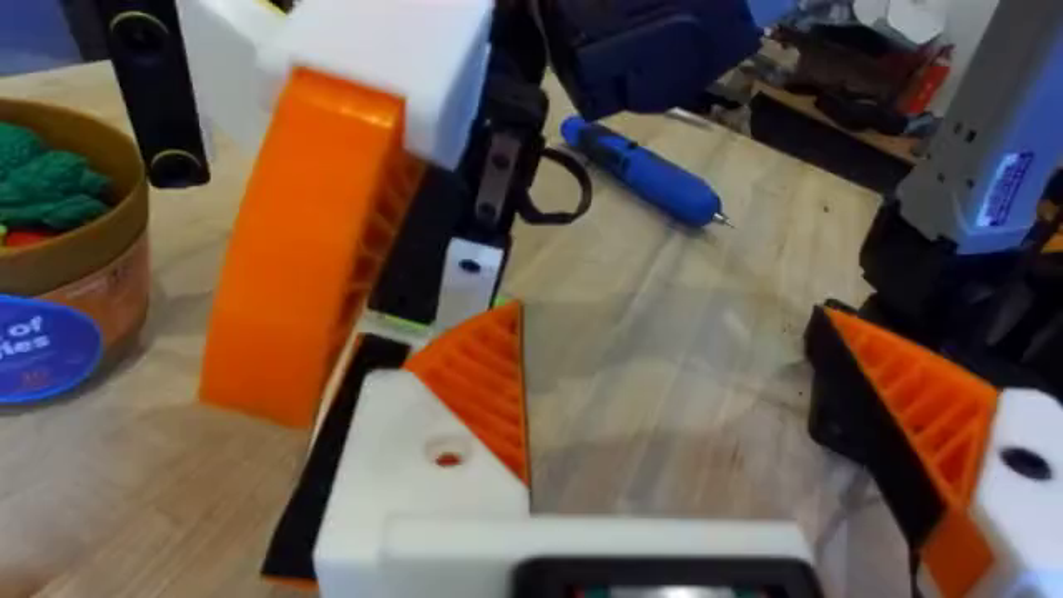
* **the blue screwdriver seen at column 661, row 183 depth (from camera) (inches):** 24
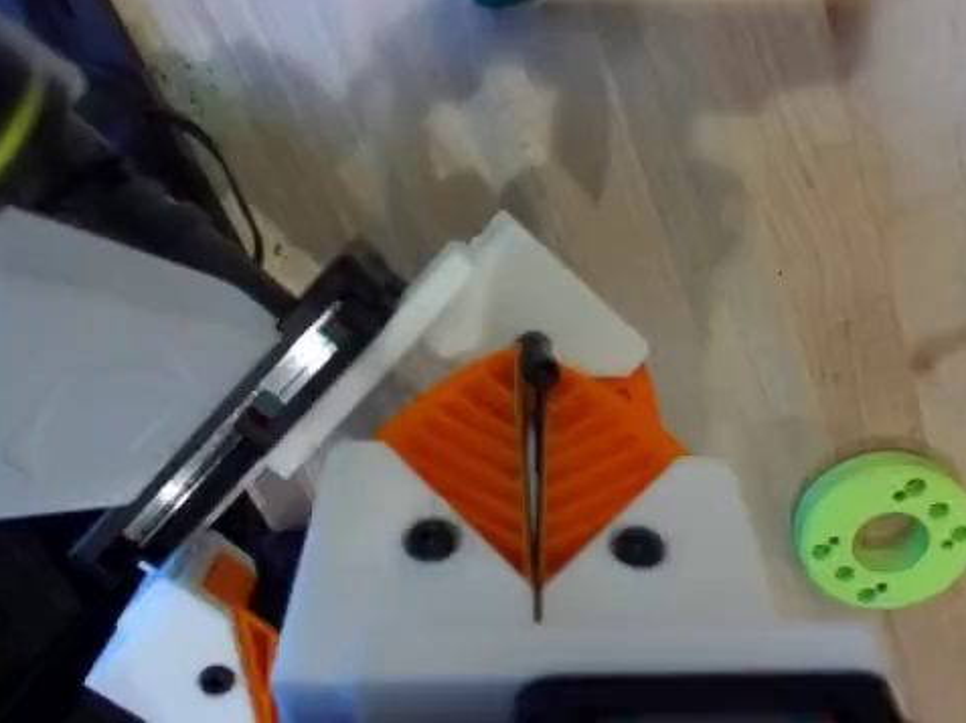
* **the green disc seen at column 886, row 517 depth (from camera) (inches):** 15
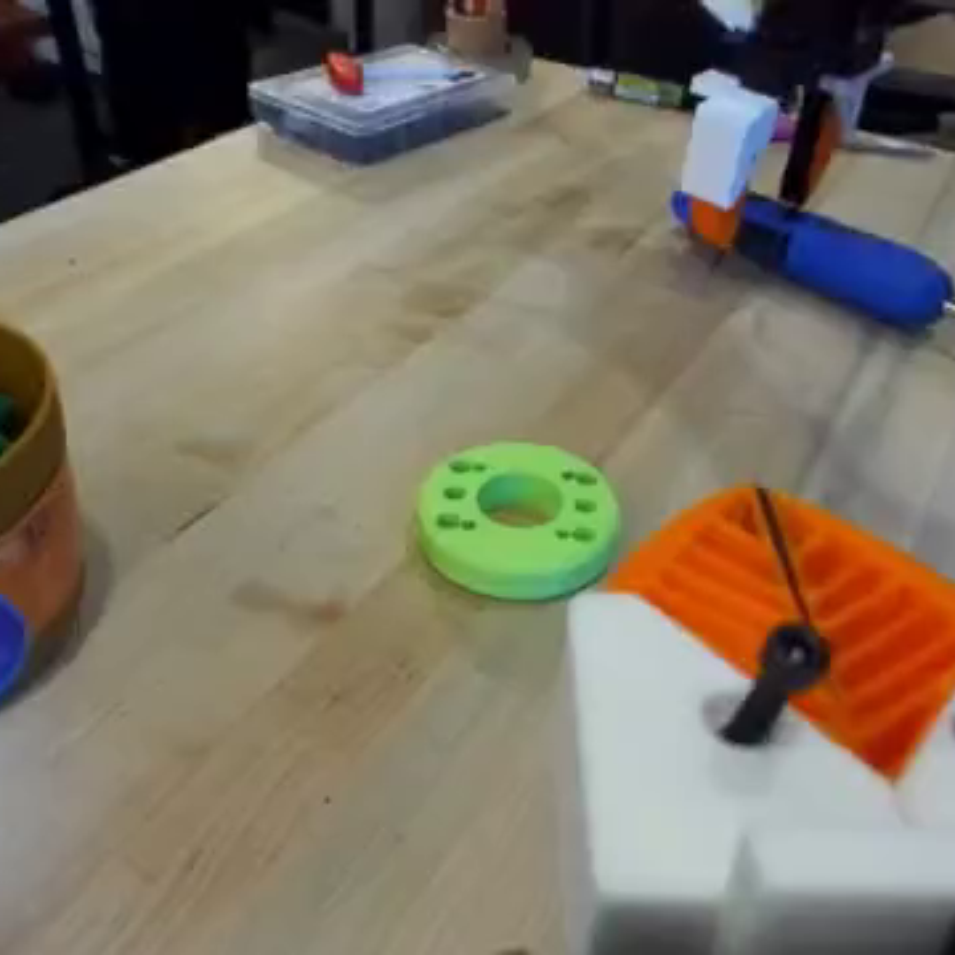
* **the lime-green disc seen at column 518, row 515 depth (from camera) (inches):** 17
